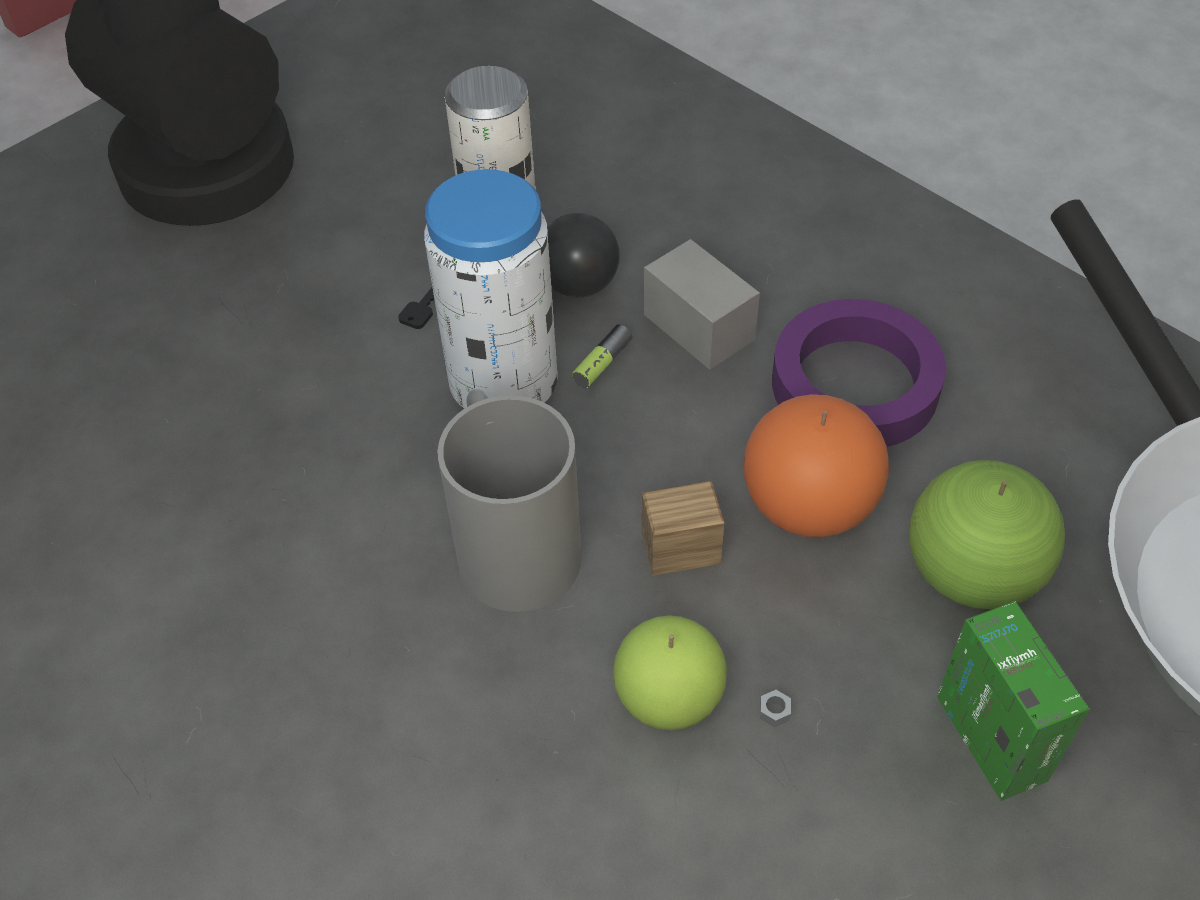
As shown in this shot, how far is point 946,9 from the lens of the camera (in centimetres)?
214.3

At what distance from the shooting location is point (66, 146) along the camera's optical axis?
40.85 inches

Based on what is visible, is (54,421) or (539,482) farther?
(54,421)

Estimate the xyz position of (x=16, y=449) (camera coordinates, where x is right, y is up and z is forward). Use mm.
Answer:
(-370, 0, 854)

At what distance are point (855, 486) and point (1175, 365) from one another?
0.224m

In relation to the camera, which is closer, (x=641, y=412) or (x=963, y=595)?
(x=963, y=595)

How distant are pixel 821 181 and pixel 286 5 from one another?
0.491 metres

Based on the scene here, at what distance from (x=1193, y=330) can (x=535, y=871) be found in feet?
4.416

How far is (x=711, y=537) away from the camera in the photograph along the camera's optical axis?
0.764 metres

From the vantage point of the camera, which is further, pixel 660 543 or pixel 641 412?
pixel 641 412

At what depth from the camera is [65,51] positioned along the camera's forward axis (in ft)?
6.972

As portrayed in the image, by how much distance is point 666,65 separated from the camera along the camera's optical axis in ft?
3.556

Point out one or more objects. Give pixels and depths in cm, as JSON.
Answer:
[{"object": "nut", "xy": [778, 700], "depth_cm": 73.0}, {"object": "box", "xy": [700, 303], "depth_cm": 85.6}]

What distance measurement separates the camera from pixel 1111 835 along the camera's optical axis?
0.684 metres

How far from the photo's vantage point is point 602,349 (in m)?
0.877

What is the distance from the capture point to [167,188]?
37.50 inches

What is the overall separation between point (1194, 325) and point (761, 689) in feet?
3.994

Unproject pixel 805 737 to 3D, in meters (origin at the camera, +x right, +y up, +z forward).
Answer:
(0.110, -0.154, 0.721)
